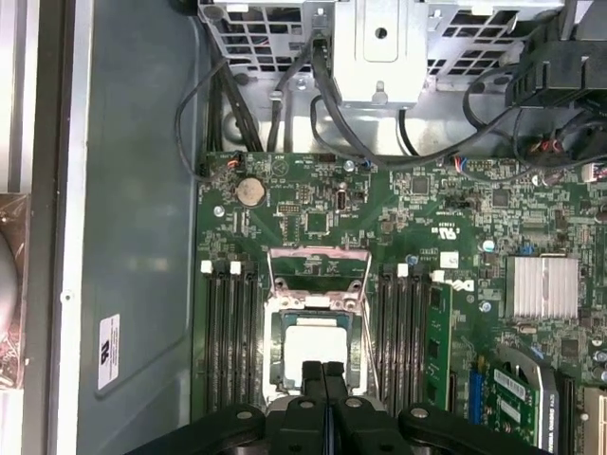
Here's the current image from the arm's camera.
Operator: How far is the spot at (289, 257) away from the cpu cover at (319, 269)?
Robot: That's roughly 2.3 cm.
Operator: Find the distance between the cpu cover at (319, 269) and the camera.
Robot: I'd say 27.4 cm.
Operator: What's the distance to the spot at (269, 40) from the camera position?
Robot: Around 23.9 cm.
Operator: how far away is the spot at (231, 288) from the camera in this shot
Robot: 27.4 cm, roughly.
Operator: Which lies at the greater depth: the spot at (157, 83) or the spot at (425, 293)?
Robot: the spot at (425, 293)
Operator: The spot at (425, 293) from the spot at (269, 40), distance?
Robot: I get 20.0 cm.
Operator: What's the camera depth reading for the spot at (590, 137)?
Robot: About 26.7 cm from the camera.
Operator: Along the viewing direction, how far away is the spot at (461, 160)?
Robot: The camera is 25.4 cm from the spot at (461, 160).
